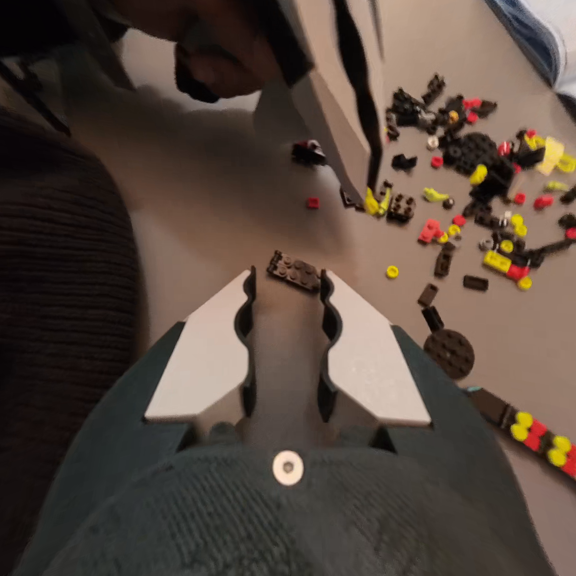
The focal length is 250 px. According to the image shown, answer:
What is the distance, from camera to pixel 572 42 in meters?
0.213

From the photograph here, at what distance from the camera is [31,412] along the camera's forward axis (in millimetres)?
112

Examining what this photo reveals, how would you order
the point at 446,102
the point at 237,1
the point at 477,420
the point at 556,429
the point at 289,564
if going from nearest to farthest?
the point at 289,564 → the point at 477,420 → the point at 237,1 → the point at 556,429 → the point at 446,102

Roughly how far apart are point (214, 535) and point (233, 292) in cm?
8.0

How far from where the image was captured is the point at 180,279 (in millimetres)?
173

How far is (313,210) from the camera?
0.189 metres

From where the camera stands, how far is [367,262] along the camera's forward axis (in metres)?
0.180

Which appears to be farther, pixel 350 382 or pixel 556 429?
pixel 556 429

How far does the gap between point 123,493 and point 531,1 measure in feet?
1.394

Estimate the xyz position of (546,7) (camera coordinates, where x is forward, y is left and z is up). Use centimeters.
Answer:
(22.5, -22.8, 24.7)

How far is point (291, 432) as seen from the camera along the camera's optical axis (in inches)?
5.96

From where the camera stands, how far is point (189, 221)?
0.183 meters

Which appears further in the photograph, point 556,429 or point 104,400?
point 556,429

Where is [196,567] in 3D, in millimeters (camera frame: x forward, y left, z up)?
(38, 14, -42)

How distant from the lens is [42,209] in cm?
12.7

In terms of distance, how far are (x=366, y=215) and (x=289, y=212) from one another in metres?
0.058

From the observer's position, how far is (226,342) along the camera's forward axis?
0.277ft

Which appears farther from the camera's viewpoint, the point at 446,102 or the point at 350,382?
the point at 446,102

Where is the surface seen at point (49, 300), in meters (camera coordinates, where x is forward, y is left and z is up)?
(0.124, 0.115, -0.006)

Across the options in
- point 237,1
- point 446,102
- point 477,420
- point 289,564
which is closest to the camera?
point 289,564

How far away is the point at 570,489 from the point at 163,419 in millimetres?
235

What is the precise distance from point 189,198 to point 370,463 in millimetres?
192

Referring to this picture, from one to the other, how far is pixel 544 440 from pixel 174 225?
271 millimetres
